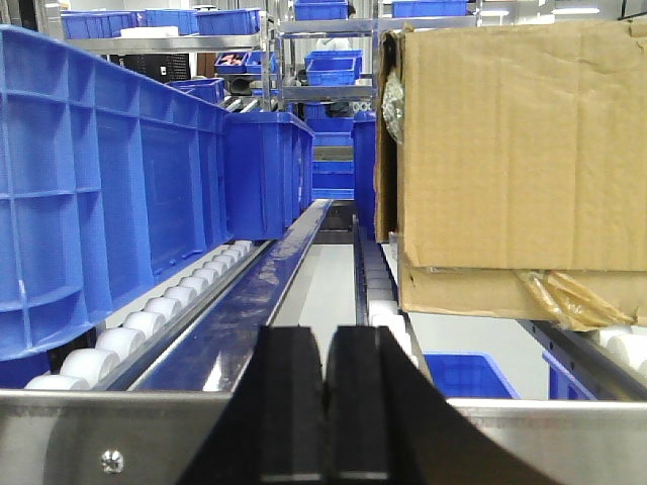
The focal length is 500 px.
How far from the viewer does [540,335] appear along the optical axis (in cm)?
37.4

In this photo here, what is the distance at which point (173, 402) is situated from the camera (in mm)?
206

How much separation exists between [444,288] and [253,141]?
37.6 centimetres

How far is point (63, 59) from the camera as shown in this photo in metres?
0.28

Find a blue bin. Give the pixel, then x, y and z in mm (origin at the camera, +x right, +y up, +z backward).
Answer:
(101, 172), at (-143, 35, -322)

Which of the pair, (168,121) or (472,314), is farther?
(168,121)

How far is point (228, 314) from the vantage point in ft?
1.23

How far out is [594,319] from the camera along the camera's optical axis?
343mm

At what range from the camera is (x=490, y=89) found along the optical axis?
13.07 inches

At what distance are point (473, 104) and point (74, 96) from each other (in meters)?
0.25

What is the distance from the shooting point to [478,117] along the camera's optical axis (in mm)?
335

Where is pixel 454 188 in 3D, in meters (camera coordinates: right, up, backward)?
(0.087, 0.026, -0.341)

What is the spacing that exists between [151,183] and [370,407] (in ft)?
1.18

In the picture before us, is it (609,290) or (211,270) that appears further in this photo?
(211,270)

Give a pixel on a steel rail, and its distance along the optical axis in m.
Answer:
(122,429), 0.207 m

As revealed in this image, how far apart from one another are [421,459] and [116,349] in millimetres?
273

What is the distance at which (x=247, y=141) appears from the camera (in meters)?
0.65

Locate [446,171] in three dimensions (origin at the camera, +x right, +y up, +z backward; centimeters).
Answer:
(8.1, 3.7, -34.1)

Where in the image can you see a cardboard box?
(516, 151)

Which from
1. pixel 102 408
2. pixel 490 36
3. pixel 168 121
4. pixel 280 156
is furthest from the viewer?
pixel 280 156
